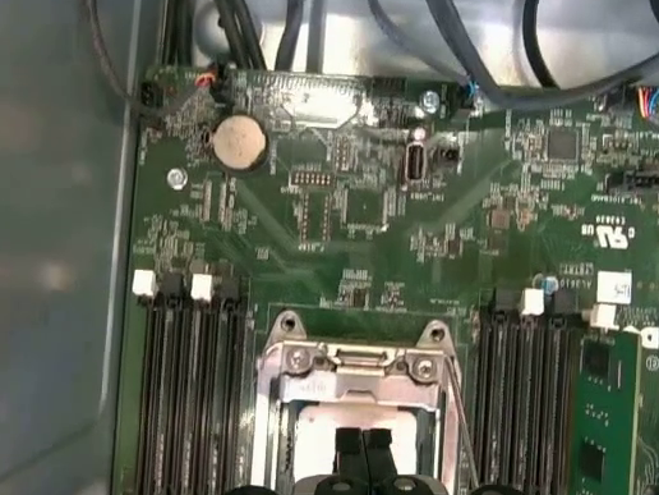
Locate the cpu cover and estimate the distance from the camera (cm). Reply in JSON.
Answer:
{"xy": [350, 371], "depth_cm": 18.3}

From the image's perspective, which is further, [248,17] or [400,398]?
[248,17]

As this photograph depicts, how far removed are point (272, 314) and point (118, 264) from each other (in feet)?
0.20

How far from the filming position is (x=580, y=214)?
19.1 centimetres

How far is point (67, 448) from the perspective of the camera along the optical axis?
161mm

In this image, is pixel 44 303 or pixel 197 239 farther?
pixel 197 239

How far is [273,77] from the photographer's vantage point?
0.20m

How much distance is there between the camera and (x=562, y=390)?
7.22 inches

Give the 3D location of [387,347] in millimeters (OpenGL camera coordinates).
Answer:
(21, -37, -185)

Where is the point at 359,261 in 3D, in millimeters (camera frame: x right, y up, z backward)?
(11, -5, -192)

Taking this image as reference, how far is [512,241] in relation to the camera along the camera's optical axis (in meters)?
0.19

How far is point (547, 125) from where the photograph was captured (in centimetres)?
19.3

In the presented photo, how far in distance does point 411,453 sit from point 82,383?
0.12m

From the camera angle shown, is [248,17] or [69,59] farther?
[248,17]

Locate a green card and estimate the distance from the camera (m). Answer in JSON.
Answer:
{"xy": [604, 429], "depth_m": 0.164}

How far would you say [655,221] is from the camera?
190mm

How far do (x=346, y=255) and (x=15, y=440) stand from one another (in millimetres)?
118

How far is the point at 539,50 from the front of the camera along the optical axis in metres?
0.20

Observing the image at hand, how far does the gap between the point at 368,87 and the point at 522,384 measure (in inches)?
4.95
